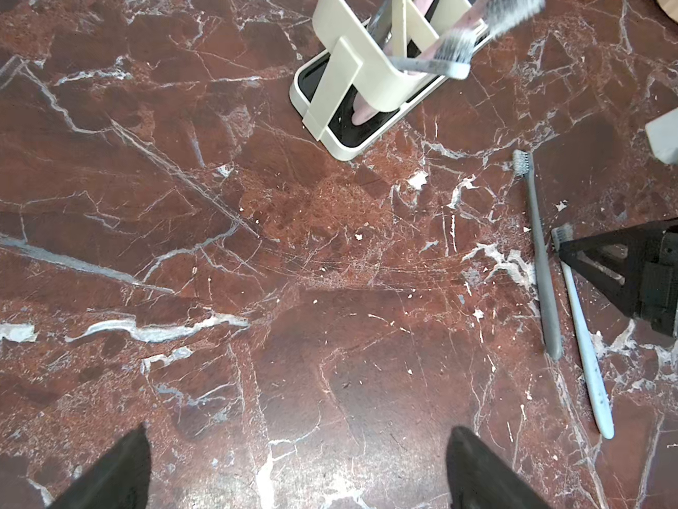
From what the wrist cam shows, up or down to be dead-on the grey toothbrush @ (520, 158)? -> up
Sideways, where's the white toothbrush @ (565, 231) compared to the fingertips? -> 267 mm to the right
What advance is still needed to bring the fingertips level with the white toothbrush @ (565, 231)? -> 252 mm
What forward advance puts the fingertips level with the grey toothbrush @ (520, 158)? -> 276 mm
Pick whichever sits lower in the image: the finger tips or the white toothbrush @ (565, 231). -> the finger tips
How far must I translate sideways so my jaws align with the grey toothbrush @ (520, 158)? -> 218 mm to the right
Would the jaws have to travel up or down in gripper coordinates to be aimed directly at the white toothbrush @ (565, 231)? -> down
